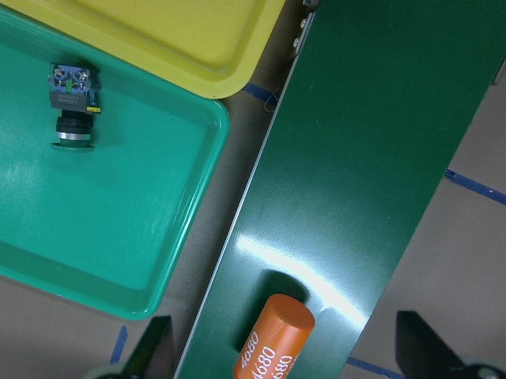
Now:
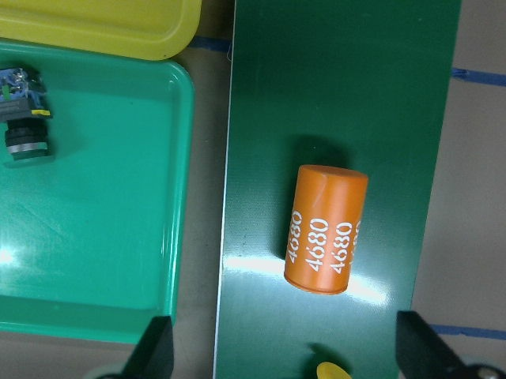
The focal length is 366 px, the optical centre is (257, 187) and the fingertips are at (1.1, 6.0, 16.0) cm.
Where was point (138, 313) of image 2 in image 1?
[128, 291]
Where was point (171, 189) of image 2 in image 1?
[186, 200]
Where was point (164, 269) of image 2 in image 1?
[161, 263]
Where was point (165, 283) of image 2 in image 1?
[159, 273]
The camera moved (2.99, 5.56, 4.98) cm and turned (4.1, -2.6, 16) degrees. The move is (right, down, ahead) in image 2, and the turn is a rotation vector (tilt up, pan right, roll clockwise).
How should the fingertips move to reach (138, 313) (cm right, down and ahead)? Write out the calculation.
In image 1: (128, 291)
Lens distortion: small
With the camera's turn undone = (128, 291) rotated by (-4.1, 2.6, -16) degrees = (181, 348)
Shift in x = 181 - 138 = 43 px
Pixels from centre = 181 - 257 = -76 px
Depth = (focal length * move right - pixels from centre * move ahead) / shift = (366 * 2.99 - (-76) * 4.98) / 43 = (1094.34 - (-378.48)) / 43 = 1472.82 / 43 = 34.3 cm
Right of the camera = (x - centre x) * depth / focal length = (138 - 257) * 34.3 / 366 = -11.2 cm
Down from the camera = (y - centre y) * depth / focal length = (313 - 187) * 34.3 / 366 = 11.8 cm
From the fingertips = (right, down, depth) - fingertips = (-11.2, 11.8, 34.3) - (1.1, 6.0, 16.0) = (-12.3, 5.8, 18.3) cm
Would closing now pinch that exact spot? no
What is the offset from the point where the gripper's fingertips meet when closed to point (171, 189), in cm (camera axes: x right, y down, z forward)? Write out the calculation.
In image 1: (186, 200)
Lens distortion: small
With the camera's turn undone = (186, 200) rotated by (-4.1, 2.6, -16) degrees = (212, 243)
Shift in y = 243 - 189 = 54 px
Pixels from centre = 243 - 187 = 56 px
Depth = (focal length * move down - pixels from centre * move ahead) / shift = (366 * 5.56 - 56 * 4.98) / 54 = (2034.96 - 278.88) / 54 = 1756.08 / 54 = 32.5 cm
Right of the camera = (x - centre x) * depth / focal length = (171 - 257) * 32.5 / 366 = -7.6 cm
Down from the camera = (y - centre y) * depth / focal length = (189 - 187) * 32.5 / 366 = 0.2 cm
From the fingertips = (right, down, depth) - fingertips = (-7.6, 0.2, 32.5) - (1.1, 6.0, 16.0) = (-8.7, -5.8, 16.5) cm
Would closing now pinch that exact spot? no
